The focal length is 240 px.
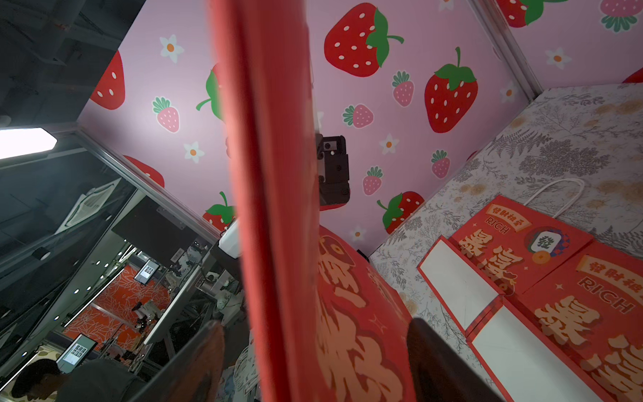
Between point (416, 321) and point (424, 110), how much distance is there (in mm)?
794

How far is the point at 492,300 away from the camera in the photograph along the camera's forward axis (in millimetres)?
461

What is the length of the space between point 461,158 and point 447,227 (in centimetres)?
28.4

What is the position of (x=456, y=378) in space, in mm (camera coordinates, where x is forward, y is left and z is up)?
(64, -35, -43)

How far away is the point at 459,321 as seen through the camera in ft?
1.633

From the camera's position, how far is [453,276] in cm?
55.6

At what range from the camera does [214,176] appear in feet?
2.502

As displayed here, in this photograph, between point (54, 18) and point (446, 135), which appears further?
point (54, 18)

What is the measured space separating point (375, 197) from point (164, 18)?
775 mm

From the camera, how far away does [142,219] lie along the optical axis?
824mm

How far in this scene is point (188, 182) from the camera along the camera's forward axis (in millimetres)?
760

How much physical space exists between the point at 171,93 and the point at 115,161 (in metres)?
0.258

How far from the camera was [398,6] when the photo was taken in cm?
66.2

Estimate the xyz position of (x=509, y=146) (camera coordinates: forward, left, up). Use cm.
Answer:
(68.6, -52.2, 14.1)

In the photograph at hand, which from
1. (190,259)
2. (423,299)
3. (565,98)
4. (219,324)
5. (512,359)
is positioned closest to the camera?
(219,324)

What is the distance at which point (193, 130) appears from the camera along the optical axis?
710mm

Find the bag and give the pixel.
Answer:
(271, 211)

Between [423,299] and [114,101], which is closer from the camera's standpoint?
[423,299]
